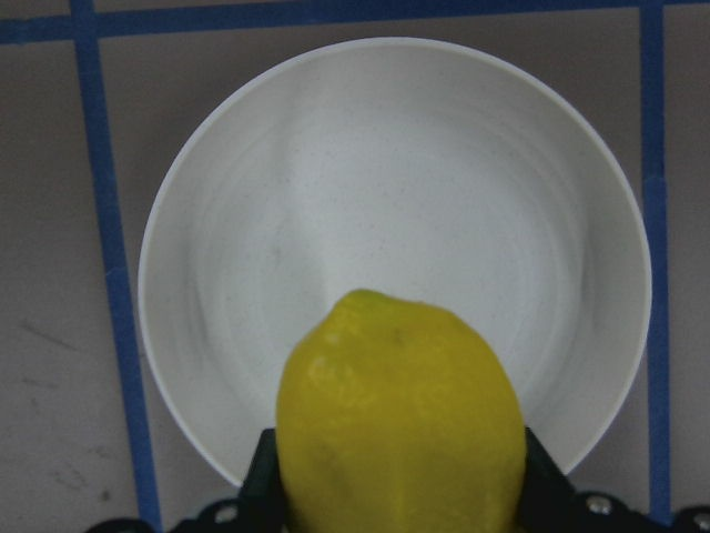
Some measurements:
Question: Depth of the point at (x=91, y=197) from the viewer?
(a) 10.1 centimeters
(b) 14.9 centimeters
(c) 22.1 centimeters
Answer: c

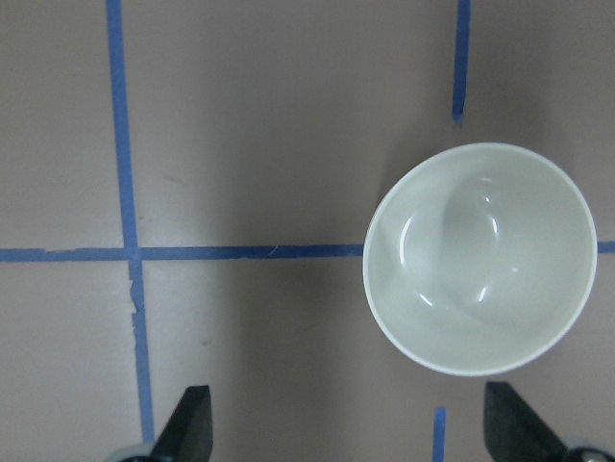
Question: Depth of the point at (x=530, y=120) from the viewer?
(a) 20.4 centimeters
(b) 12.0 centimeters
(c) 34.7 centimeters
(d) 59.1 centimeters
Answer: c

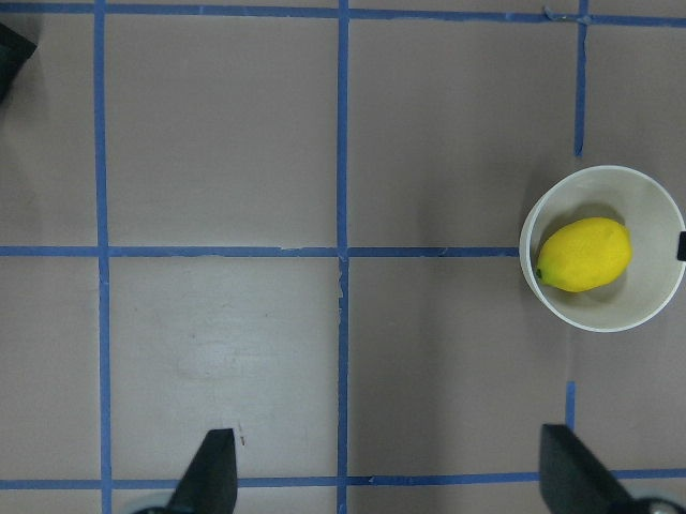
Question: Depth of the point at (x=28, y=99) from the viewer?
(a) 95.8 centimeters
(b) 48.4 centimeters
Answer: b

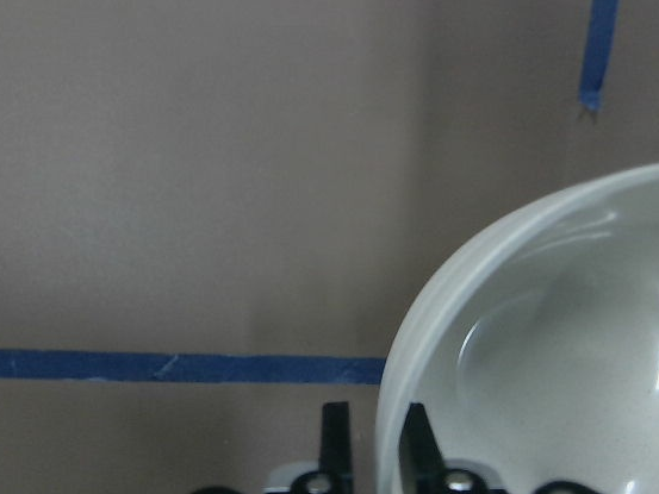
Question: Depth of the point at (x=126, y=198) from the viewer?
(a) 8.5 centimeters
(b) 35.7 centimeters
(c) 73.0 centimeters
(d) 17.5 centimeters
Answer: d

